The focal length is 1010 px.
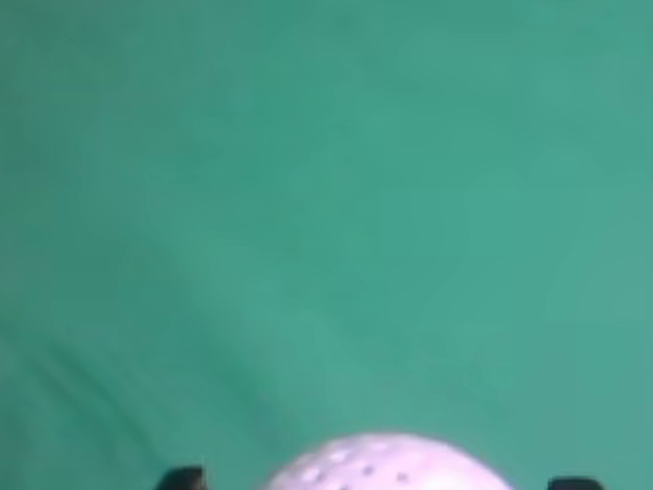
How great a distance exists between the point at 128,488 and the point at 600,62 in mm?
221

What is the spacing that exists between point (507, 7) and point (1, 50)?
229mm

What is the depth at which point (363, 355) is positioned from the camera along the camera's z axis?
34.0 cm

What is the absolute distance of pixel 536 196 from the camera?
1.129ft

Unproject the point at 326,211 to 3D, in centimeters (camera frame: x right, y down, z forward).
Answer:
(0.0, -1.2, 37.1)

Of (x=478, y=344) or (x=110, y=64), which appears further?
(x=110, y=64)

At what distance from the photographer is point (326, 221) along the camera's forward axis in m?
0.368

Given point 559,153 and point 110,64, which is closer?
point 559,153

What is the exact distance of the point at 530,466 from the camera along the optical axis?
305mm

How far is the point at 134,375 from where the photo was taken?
0.365 m

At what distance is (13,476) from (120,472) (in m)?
0.042

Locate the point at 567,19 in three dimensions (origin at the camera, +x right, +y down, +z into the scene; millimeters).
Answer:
(89, -83, 370)

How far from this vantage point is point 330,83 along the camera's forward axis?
15.56 inches

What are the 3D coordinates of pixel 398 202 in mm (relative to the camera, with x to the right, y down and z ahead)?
(26, -15, 362)

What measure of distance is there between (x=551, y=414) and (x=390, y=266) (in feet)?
0.255

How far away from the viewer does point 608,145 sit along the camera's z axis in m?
0.343

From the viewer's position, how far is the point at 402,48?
0.391 meters

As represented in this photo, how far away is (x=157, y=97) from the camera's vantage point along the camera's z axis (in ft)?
1.383

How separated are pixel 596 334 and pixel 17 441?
0.206 meters

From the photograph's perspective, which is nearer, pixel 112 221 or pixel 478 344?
pixel 478 344
